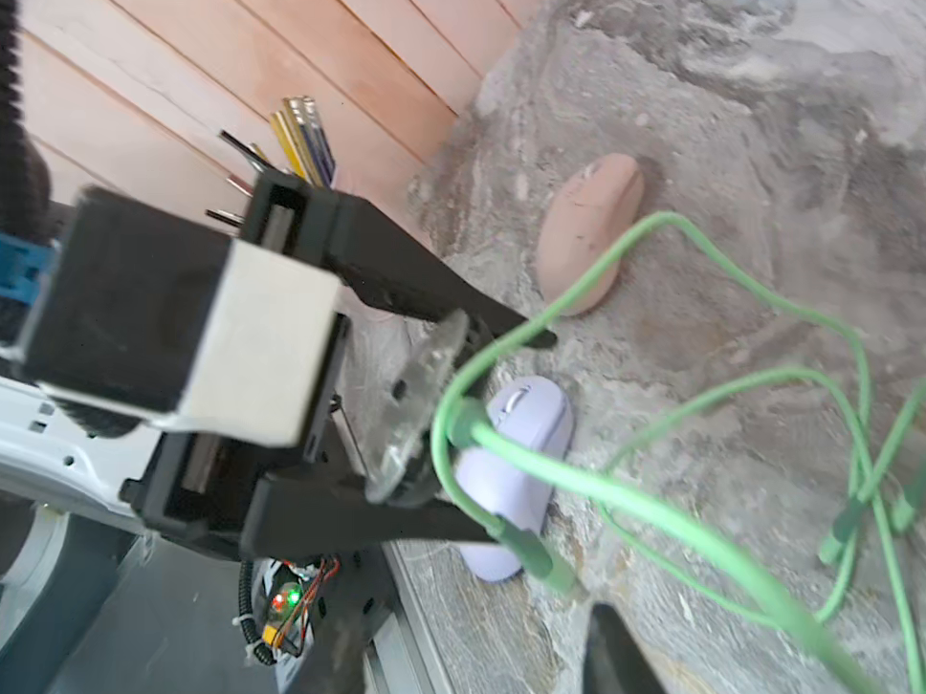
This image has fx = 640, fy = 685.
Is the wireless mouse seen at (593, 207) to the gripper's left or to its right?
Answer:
right
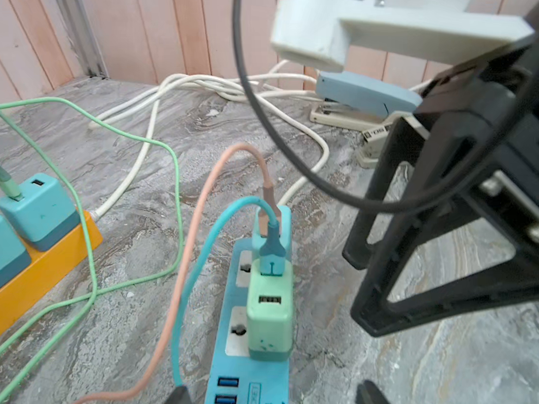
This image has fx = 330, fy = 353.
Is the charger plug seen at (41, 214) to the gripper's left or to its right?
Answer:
left
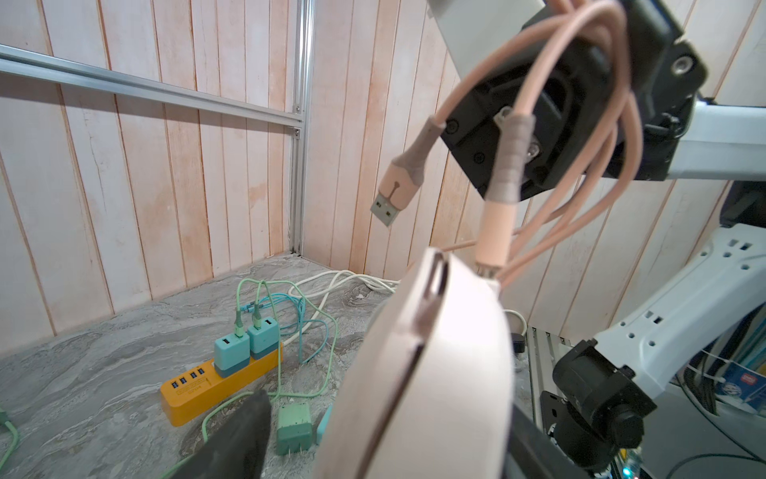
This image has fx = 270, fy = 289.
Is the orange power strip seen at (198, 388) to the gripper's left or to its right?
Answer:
left
